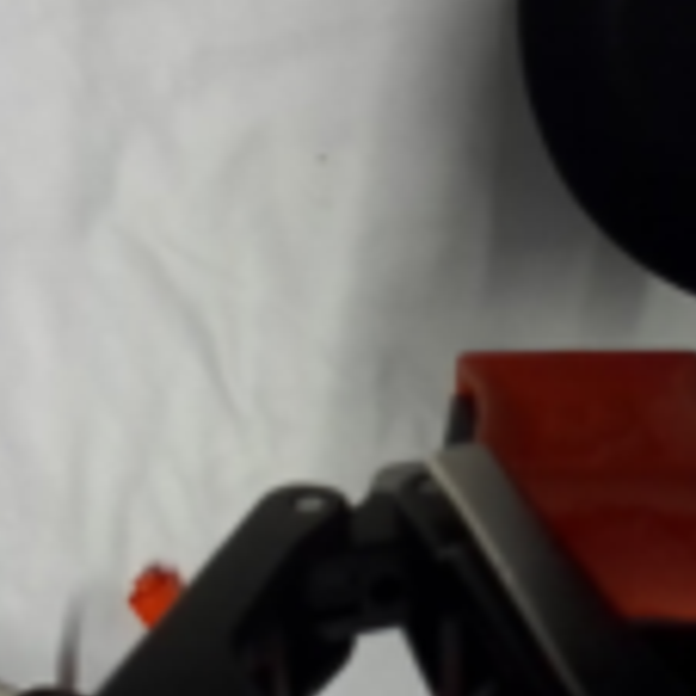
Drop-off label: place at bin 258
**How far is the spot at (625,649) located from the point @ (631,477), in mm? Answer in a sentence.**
Measured in 3D, the distance from the spot at (625,649) to the point @ (631,477) is 47 mm.

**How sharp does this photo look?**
Blurry and soft

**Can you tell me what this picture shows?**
A close view of dark jointed gripper parts beside a red object, with a black rounded shape in the upper right and a wrinkled whitish cloth behind them.

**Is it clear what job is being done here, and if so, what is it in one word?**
Unclear

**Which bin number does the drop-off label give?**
Bin 258

